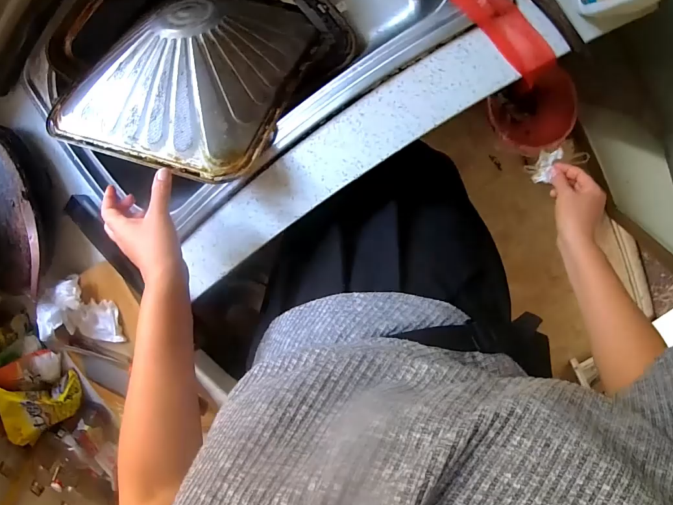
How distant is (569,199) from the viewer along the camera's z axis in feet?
1.37

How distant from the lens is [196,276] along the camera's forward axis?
555 mm

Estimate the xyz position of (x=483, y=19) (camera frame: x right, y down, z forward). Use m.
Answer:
(0.150, -0.260, 0.361)

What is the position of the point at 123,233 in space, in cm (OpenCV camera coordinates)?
(-22.3, -2.4, 37.4)

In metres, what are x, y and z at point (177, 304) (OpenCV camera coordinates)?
(-0.154, 0.047, 0.360)

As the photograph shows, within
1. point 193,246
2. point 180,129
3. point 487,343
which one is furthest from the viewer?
point 193,246

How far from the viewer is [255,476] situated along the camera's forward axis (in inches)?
7.44

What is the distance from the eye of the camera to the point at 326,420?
225mm

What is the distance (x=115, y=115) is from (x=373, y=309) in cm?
37.7

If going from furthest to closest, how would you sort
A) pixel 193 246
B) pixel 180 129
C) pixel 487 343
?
pixel 193 246 → pixel 180 129 → pixel 487 343

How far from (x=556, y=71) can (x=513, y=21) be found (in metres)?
0.65

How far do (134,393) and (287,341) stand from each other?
0.512ft

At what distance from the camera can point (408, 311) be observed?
1.161ft

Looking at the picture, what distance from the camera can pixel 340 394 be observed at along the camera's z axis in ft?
0.79

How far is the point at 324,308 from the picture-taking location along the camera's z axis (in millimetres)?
381

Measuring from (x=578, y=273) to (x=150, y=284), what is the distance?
444 millimetres

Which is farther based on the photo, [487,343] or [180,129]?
[180,129]

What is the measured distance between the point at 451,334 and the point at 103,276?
1.768 feet

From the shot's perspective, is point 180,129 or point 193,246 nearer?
point 180,129

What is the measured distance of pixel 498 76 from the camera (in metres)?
0.39

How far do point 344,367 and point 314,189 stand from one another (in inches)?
10.68

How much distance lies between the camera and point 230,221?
51.0cm
